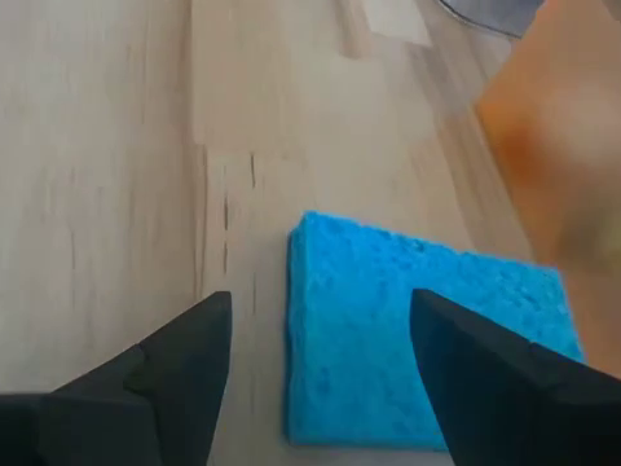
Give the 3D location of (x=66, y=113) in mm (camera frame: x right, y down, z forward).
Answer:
(-77, -38, 129)

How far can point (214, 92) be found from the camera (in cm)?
15.9

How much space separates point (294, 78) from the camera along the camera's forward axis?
0.595 feet

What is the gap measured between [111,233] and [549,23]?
19.4 centimetres

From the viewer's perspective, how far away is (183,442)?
0.067 meters

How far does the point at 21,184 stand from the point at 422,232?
0.451ft

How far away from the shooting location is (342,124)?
180mm

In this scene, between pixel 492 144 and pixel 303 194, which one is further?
pixel 492 144

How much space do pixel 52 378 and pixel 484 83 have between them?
252mm

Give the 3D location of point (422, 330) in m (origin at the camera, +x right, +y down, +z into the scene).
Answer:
(0.026, 0.023, 0.100)

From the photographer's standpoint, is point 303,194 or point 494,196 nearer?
point 303,194

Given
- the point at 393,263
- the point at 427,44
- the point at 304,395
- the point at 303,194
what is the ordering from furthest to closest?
the point at 427,44, the point at 303,194, the point at 393,263, the point at 304,395

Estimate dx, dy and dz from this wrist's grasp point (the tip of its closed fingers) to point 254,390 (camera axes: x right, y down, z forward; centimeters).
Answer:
(-1.9, 2.3, 0.4)

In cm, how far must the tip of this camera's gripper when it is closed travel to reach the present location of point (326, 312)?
0.5

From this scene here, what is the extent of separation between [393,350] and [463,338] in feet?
0.124

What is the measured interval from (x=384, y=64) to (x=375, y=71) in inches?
0.41

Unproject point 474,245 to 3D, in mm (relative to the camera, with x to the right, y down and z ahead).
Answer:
(67, 5, 178)

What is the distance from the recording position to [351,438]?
0.101m

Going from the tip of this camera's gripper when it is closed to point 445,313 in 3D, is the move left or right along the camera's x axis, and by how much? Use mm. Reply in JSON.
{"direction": "right", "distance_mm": 25}

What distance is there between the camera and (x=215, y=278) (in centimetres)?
12.4

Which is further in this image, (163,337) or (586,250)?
(586,250)

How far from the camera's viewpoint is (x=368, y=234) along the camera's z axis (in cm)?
13.3

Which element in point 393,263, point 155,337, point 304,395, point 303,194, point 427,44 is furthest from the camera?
point 427,44

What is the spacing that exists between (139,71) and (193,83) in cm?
2.0

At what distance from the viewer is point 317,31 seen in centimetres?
20.5

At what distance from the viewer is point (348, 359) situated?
0.362 feet

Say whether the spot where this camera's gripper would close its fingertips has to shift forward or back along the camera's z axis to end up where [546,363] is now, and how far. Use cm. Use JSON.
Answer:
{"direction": "back", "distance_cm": 3.9}
